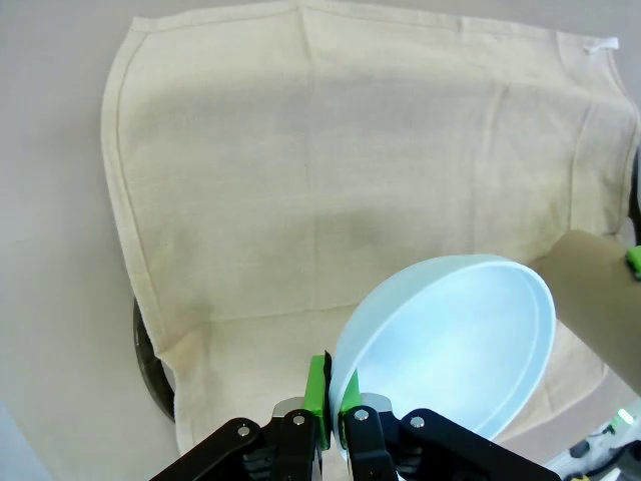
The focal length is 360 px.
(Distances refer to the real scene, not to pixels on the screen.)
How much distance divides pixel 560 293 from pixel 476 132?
123mm

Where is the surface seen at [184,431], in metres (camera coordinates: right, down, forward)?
(-0.082, 0.113, 0.193)

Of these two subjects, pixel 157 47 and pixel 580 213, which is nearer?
pixel 157 47

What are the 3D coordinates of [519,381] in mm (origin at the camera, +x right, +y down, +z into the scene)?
(99, 66, 152)

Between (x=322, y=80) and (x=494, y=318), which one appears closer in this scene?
(x=494, y=318)

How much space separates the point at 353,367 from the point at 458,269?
45 mm

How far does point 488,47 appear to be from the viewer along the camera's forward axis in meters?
0.205

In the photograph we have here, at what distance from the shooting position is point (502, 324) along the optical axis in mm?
147

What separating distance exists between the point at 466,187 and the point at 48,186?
260 millimetres

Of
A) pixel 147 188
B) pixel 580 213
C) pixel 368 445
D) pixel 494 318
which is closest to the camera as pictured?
pixel 368 445

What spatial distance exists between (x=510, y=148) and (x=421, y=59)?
0.087 meters

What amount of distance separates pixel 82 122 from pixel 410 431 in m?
0.215

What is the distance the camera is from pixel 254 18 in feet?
0.572

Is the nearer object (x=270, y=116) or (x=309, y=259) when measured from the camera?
(x=270, y=116)

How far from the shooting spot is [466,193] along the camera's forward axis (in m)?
0.221

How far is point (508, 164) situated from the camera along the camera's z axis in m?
0.223

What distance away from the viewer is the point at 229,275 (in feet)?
0.666

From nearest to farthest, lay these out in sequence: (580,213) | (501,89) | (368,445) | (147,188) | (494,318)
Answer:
(368,445) < (494,318) < (147,188) < (501,89) < (580,213)

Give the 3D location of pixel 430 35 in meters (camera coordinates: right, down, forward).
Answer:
(0.070, -0.133, 0.196)

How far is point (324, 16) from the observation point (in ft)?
0.595

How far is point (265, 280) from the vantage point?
0.680 ft

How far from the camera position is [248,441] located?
0.296 ft

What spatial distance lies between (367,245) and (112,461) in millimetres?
260
